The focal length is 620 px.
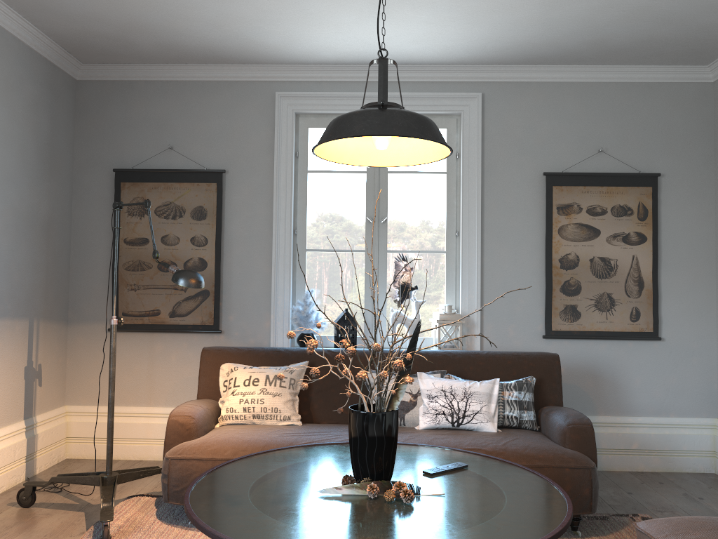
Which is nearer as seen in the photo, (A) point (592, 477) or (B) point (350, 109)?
(A) point (592, 477)

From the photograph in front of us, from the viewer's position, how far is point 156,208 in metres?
4.33

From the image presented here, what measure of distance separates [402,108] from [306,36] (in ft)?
6.24

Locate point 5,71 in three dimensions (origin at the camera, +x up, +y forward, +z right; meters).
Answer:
(1.12, 3.60, -2.04)

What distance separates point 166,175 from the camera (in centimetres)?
434

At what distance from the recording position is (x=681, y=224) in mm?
4261

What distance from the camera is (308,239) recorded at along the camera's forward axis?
4.38 m

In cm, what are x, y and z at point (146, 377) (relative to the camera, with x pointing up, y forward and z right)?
(-78, 432, -148)

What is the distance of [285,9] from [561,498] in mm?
2830

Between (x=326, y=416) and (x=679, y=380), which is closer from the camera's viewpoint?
(x=326, y=416)

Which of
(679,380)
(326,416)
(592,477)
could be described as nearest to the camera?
(592,477)

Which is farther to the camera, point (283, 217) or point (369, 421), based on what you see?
point (283, 217)

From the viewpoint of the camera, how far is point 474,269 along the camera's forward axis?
4.27 m

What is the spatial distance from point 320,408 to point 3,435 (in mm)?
1827

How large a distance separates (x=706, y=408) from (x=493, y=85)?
263 centimetres

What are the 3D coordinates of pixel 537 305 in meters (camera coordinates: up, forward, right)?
(-0.28, 4.26, 1.22)

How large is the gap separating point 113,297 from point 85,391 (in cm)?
142

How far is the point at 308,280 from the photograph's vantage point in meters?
4.36

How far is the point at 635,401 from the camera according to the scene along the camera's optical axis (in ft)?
13.8

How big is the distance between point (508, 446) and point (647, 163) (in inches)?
94.1

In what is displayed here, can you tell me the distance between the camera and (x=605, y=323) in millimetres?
4215

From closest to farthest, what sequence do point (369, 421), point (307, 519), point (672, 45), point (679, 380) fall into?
1. point (307, 519)
2. point (369, 421)
3. point (672, 45)
4. point (679, 380)

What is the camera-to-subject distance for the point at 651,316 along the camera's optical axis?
4197 mm
